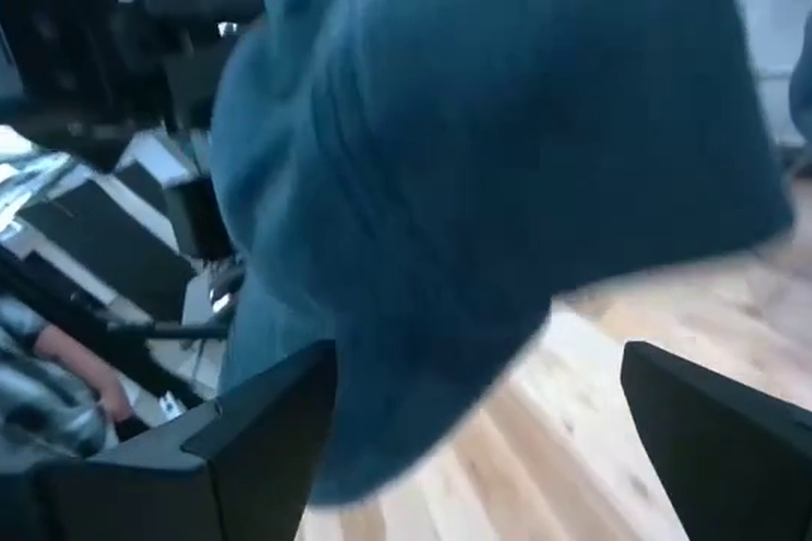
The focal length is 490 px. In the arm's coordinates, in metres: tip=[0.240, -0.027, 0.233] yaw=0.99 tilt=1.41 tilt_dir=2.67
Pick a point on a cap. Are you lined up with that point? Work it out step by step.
Cap: at (507, 196)
Spot straight below the gripper: (480, 358)
Gap right in the image ≈ 0.024 m
Gap up in the image ≈ 0.000 m
Image right, in the arm's axes = (cos(yaw), sin(yaw)) = (cos(0.99), sin(0.99)) = (0.549, 0.836)
Image up, in the arm's axes = (-sin(yaw), cos(yaw)) = (-0.836, 0.549)
Move = gap right × image right + gap up × image up = 0.024 × (0.549, 0.836) + 0.000 × (-0.836, 0.549) = (0.013, 0.020) m
Goal = tip + move = (0.240, -0.027) + (0.013, 0.020) = (0.253, -0.007) m
Distance to move = √(0.013² + 0.020²) = 0.024 m
Lined up (within 0.02 m)? 0.024 ≥ 0.02, so no
